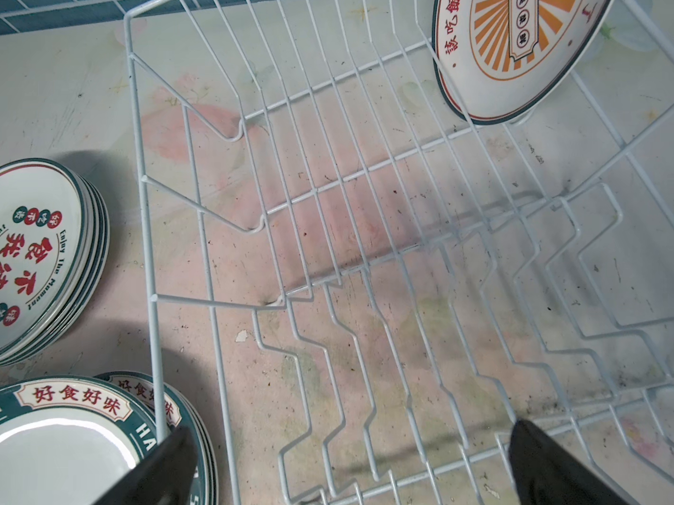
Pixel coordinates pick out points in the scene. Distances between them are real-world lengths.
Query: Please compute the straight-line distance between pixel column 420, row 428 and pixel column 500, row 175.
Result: 8.5 inches
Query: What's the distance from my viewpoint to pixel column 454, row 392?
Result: 9.7 inches
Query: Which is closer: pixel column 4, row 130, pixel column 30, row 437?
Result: pixel column 30, row 437
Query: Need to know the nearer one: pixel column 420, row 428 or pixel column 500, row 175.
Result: pixel column 420, row 428
